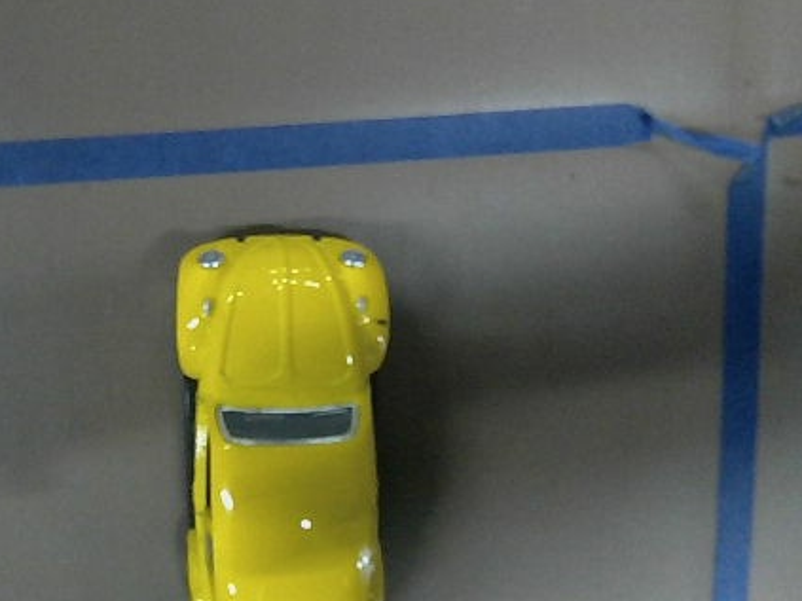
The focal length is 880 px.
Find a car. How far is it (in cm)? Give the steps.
Pixel: (283, 315)
Opposite edges: (188, 454), (374, 454)
Size in pixels = 374 - 188 = 186 px
True size ~ 4.2 cm
Distance = focal length * true size / size in pixels = 880 * 4.2 / 186 = 19.9 cm
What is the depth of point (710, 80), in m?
0.212
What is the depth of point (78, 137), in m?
0.203
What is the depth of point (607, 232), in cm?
21.8
